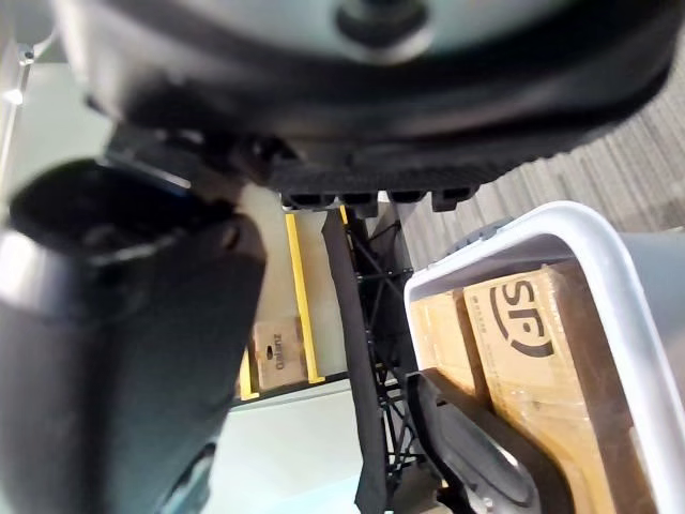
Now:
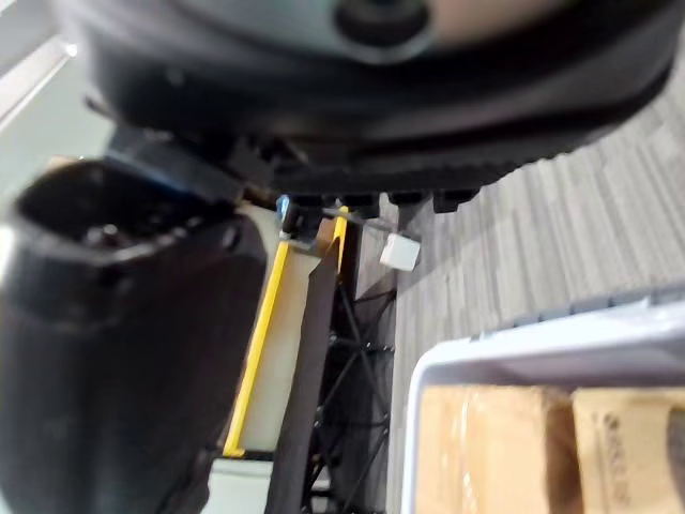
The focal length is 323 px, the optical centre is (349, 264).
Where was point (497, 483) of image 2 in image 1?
[445, 341]
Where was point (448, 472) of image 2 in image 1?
[429, 343]
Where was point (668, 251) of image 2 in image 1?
hidden
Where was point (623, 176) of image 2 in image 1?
hidden
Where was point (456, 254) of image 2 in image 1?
hidden
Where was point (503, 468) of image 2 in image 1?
[446, 333]
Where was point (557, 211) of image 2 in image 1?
hidden
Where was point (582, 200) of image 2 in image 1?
hidden
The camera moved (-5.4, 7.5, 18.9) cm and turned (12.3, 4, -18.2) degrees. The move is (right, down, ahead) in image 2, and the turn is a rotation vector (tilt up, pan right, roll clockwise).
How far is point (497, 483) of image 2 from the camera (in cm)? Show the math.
Match in image 1: (445, 341)
Lens distortion: small
With the camera's turn undone = (445, 341) rotated by (-12.3, -4, 18.2) degrees = (386, 442)
Disparity in x = 386 - 497 = -111 px
Pixels from centre = 386 - 349 = 37 px
Depth = (focal length · move right - pixels from centre · move ahead) / disparity = (323 · (-5.4) - 37 · 18.9) / (-111) = (-1744.2 - 699.3) / (-111) = -2443.5 / (-111) = 22.0 cm
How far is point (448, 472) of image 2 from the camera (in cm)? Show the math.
Match in image 1: (429, 343)
Lens distortion: small
With the camera's turn undone = (429, 343) rotated by (-12.3, -4, 18.2) degrees = (370, 439)
Disparity in x = 370 - 448 = -78 px
Pixels from centre = 370 - 349 = 21 px
Depth = (focal length · move right - pixels from centre · move ahead) / disparity = (323 · (-5.4) - 21 · 18.9) / (-78) = (-1744.2 - 396.9) / (-78) = -2141.1 / (-78) = 27.4 cm
